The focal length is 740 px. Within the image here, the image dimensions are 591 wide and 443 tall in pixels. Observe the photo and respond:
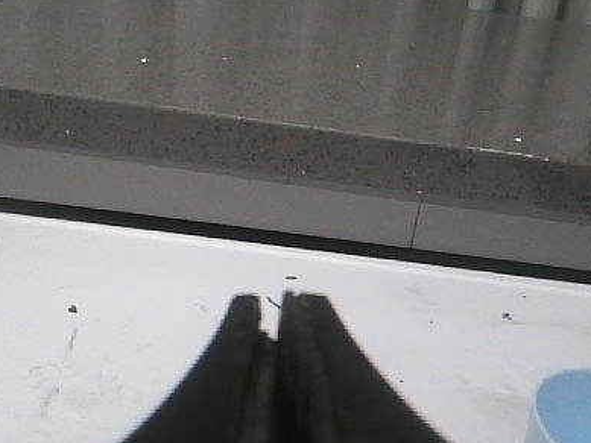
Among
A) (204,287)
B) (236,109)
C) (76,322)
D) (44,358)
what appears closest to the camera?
(44,358)

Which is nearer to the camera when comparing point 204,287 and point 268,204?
point 204,287

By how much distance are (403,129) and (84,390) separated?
0.285 meters

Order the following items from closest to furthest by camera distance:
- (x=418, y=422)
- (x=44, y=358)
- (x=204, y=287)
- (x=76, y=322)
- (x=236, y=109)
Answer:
(x=418, y=422)
(x=44, y=358)
(x=76, y=322)
(x=204, y=287)
(x=236, y=109)

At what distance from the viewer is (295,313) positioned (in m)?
0.118

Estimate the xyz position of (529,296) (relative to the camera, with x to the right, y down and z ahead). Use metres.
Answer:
(0.167, 0.053, 0.542)

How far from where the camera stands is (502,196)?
1.771 ft

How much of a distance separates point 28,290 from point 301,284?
6.99 inches

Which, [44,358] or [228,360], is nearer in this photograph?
[228,360]

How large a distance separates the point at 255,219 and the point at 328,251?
0.206 feet

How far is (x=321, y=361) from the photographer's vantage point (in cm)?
9.9

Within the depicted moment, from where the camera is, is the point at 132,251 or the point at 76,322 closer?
the point at 76,322

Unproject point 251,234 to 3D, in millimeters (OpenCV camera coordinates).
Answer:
(-33, 10, 564)

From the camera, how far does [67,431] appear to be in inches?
14.35

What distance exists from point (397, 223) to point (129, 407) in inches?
10.01

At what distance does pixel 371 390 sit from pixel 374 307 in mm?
414

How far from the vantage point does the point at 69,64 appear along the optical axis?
581 millimetres

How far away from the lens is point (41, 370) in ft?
1.316

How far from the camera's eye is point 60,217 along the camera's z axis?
559 millimetres

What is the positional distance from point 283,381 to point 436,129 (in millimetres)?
460

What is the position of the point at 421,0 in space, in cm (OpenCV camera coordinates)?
(19.4, -34.0, 113.3)

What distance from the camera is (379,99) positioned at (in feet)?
1.991

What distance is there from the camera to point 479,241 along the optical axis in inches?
22.24
